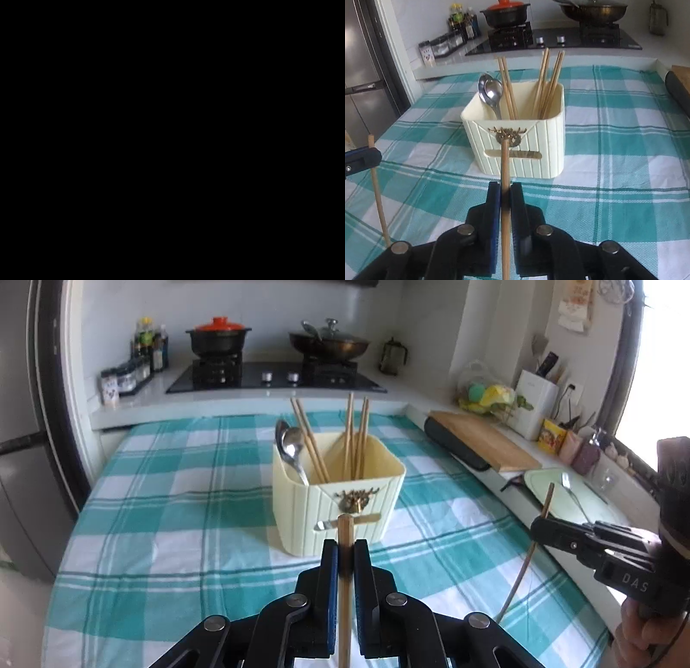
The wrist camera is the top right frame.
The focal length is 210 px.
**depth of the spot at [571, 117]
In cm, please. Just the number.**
49.1

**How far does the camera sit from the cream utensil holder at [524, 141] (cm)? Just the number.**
31.9

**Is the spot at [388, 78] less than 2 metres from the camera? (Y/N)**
Y

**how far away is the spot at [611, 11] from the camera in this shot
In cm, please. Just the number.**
68.7

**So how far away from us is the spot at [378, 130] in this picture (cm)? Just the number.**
116.1

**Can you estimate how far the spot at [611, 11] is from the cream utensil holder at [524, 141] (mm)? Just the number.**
739

